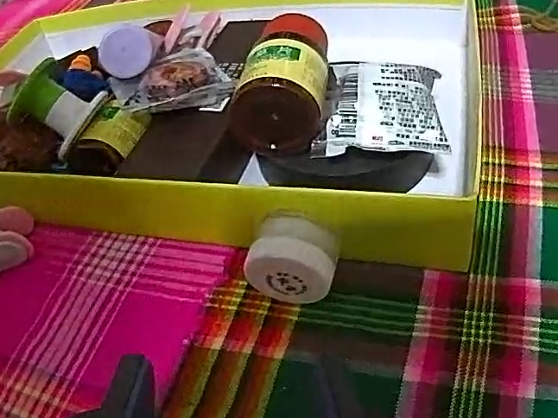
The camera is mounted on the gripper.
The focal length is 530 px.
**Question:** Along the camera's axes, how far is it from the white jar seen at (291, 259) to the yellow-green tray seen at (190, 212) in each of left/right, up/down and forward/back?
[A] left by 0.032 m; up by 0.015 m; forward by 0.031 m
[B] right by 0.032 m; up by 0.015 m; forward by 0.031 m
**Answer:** A

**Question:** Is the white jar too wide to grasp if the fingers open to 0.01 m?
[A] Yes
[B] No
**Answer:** A

